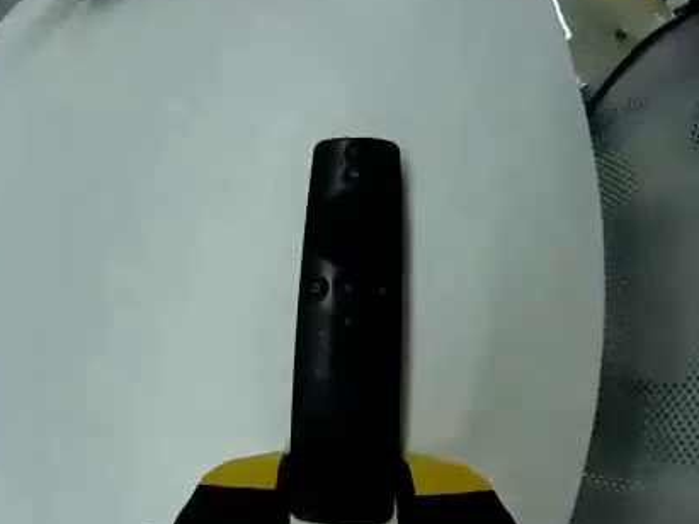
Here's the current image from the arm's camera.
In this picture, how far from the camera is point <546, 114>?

170 mm

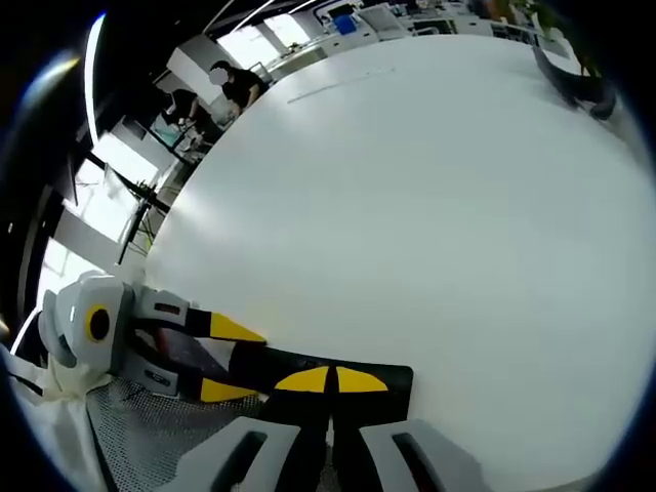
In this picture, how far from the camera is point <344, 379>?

87 mm

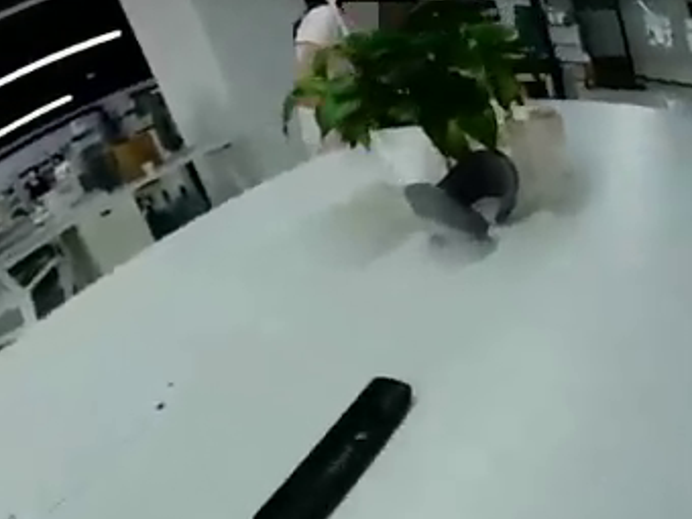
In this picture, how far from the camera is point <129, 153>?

2711 mm

